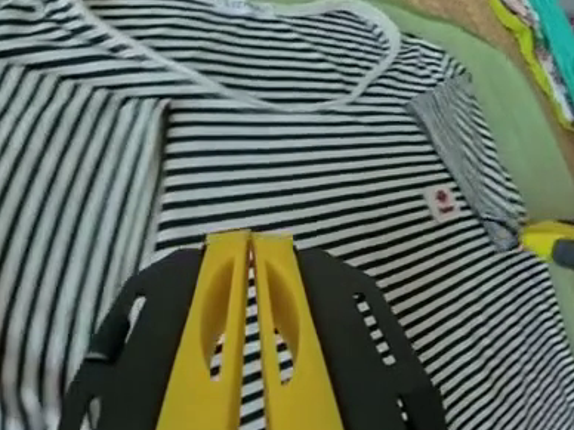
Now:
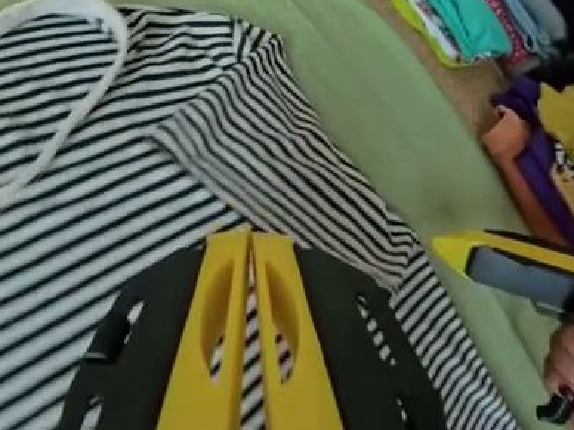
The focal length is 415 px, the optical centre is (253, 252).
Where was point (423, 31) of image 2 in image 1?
[550, 95]
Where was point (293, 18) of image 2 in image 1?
[471, 60]
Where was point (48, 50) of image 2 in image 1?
[350, 34]
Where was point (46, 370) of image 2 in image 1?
[356, 203]
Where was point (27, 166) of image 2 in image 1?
[342, 95]
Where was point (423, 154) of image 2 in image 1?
[542, 179]
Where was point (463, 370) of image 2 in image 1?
[553, 323]
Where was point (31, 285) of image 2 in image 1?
[351, 157]
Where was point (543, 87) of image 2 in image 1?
out of view
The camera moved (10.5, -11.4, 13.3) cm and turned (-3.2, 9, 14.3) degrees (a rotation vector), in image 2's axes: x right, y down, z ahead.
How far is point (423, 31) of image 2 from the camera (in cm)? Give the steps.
Match in image 1: (550, 95)
Lens distortion: too large to triangulate
Depth by eye ≈ 55.5 cm
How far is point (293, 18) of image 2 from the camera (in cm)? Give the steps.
Match in image 1: (471, 60)
Lens distortion: too large to triangulate
Depth by eye ≈ 37.4 cm
